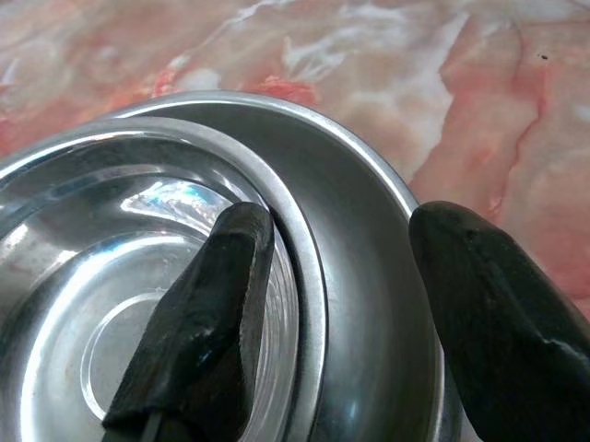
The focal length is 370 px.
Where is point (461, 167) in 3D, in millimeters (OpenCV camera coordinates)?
(70, -21, 155)

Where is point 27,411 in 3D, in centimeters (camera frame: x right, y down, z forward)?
(-8.7, 6.4, 12.3)

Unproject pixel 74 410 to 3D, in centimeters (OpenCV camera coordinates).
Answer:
(-7.2, 6.4, 12.4)

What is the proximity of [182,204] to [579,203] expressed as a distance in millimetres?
147

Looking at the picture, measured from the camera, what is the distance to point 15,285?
13.1 cm

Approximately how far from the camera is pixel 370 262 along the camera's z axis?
0.127 meters

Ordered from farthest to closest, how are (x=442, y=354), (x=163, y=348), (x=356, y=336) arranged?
1. (x=356, y=336)
2. (x=442, y=354)
3. (x=163, y=348)

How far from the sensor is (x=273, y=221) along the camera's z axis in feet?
0.307

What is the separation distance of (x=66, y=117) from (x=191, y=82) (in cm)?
7.8

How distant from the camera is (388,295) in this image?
0.117 m

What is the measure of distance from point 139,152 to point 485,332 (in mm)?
111

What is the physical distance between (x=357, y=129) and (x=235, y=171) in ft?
0.284

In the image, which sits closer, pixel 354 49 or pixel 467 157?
pixel 467 157

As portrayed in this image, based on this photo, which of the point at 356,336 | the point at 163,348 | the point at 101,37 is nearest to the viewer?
the point at 163,348

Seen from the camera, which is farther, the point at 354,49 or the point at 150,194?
the point at 354,49

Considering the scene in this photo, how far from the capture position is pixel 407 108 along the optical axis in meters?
0.178

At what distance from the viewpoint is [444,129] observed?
0.167m

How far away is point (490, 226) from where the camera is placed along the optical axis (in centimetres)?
7.6

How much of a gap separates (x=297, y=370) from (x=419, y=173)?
0.352 feet

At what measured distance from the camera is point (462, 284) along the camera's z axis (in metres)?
0.070

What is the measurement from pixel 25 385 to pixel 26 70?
8.96 inches

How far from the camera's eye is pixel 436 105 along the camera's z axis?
176 millimetres

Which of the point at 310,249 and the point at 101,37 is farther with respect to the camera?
the point at 101,37
